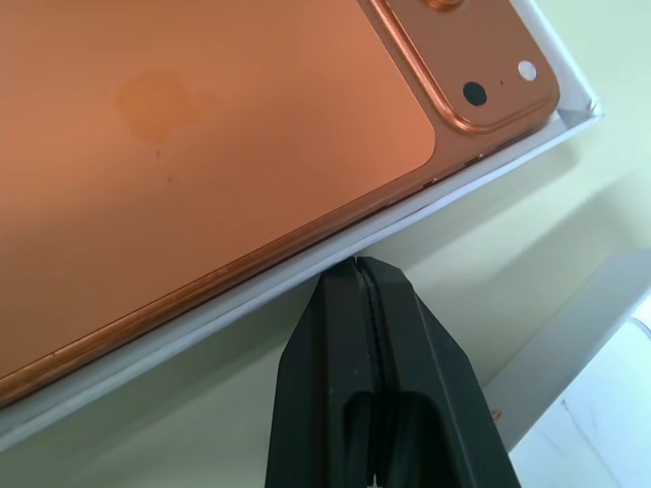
Work out how far the point at column 136, row 355 is from the camera's viewpoint. Reply in plain English.
=> Along the camera's viewing axis, the point at column 136, row 355 is 72 millimeters out.
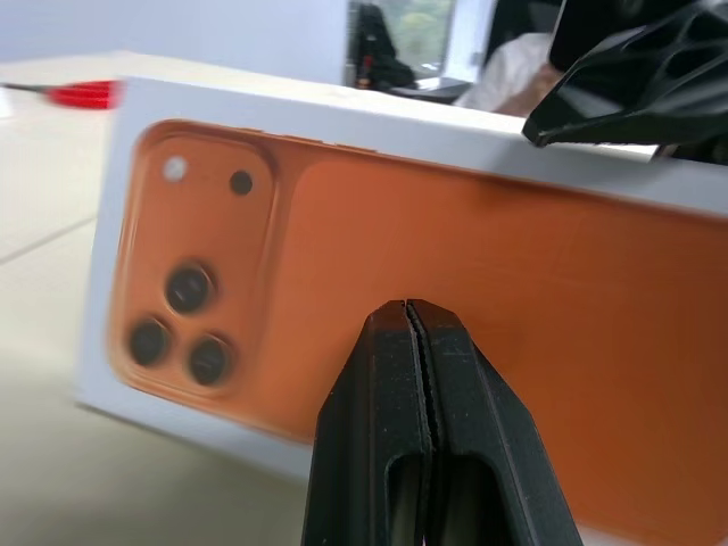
Work out how far the point at column 273, row 264 is from the camera's viewpoint. Reply in plain English.
=> Along the camera's viewing axis, the point at column 273, row 264 is 114 millimeters out.
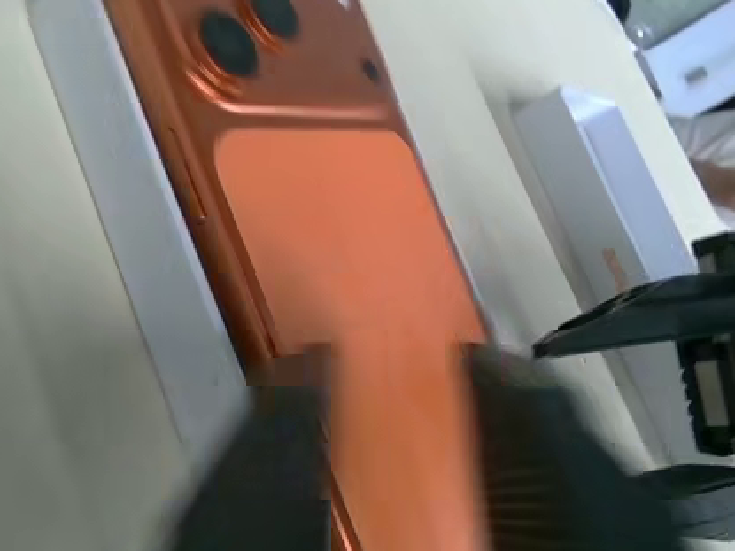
Work out how far the point at column 521, row 245 is from the camera's viewpoint. Reply in plain English.
=> Along the camera's viewing axis, the point at column 521, row 245 is 298 millimeters out.
